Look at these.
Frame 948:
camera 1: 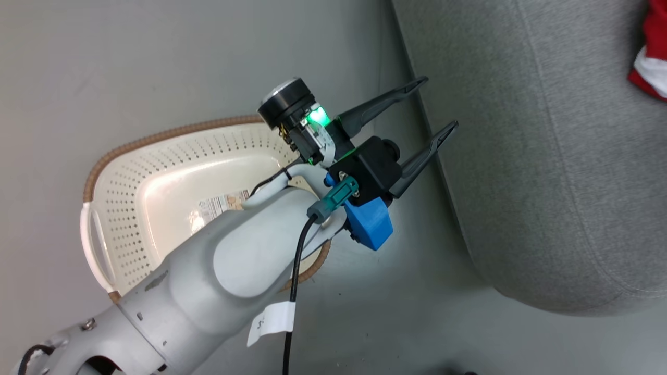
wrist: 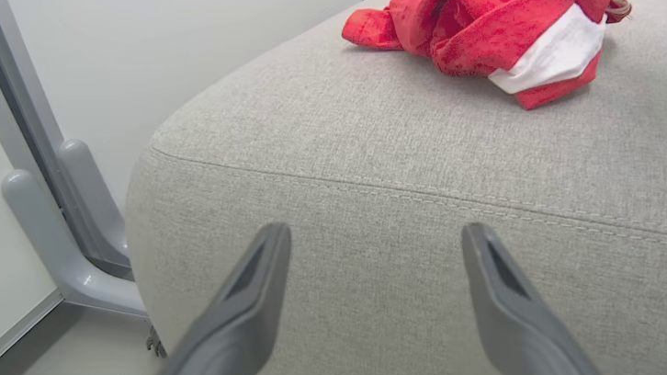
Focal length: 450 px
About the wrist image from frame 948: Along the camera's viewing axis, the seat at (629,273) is 21.0 cm out.
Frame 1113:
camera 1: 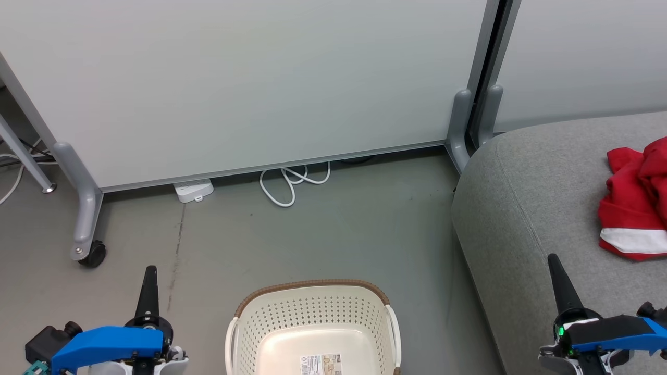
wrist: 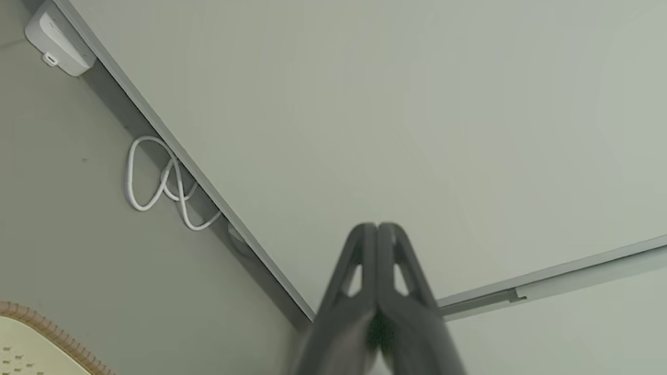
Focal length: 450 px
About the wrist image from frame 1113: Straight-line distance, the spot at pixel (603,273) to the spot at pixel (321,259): 55.4 cm.
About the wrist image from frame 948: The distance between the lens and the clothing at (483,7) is 27.8 cm.
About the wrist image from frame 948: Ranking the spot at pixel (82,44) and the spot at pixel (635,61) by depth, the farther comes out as the spot at pixel (82,44).
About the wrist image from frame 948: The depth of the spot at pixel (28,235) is 58.1 cm.
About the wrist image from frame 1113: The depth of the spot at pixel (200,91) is 73.3 cm.
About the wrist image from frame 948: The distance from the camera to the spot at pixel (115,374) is 59.3 cm.
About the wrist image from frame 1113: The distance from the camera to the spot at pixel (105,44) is 71.3 cm.
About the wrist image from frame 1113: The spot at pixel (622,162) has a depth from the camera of 69.2 cm.
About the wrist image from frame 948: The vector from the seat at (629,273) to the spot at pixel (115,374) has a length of 60.6 cm.
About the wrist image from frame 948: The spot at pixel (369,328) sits 28.6 cm from the camera.
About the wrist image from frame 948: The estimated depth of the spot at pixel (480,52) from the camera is 28.5 cm.
